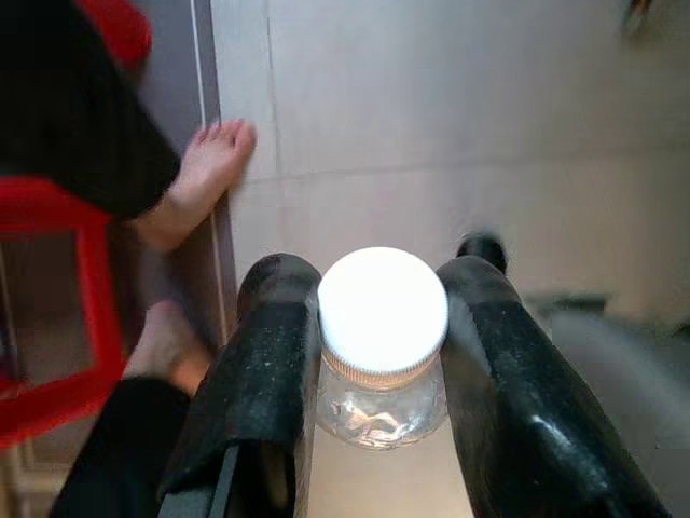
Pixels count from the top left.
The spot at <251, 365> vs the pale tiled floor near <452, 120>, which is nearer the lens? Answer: The spot at <251, 365>
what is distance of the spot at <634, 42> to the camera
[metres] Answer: 0.560 m
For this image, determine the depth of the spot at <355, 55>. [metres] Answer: 0.618 m
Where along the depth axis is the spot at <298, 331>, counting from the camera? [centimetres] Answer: 6.8 cm
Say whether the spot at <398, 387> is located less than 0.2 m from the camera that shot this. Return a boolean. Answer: True
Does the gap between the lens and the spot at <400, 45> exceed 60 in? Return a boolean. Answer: False
